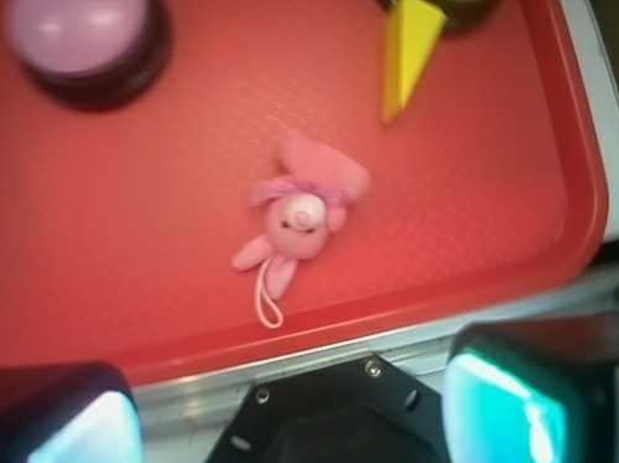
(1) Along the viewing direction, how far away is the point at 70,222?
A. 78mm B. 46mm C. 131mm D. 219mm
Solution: D
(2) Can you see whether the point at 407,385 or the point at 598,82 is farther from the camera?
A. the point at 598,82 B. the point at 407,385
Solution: A
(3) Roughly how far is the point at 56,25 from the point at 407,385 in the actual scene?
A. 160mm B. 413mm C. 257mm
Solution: C
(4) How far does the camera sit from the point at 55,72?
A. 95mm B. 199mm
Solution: B
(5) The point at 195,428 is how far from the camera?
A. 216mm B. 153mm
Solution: A
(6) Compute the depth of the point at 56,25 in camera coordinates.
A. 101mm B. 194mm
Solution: B
